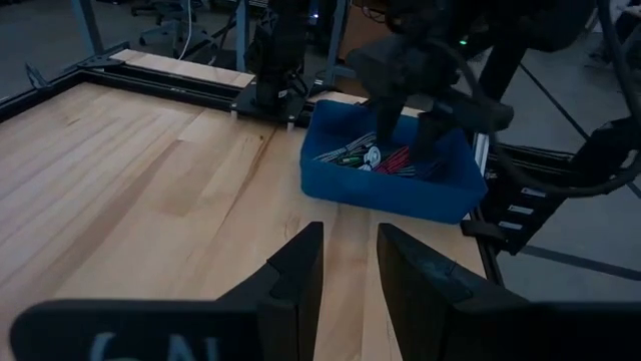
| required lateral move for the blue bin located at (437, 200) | right |
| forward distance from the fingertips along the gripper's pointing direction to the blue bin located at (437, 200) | 12 inches |
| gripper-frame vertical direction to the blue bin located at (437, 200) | down |
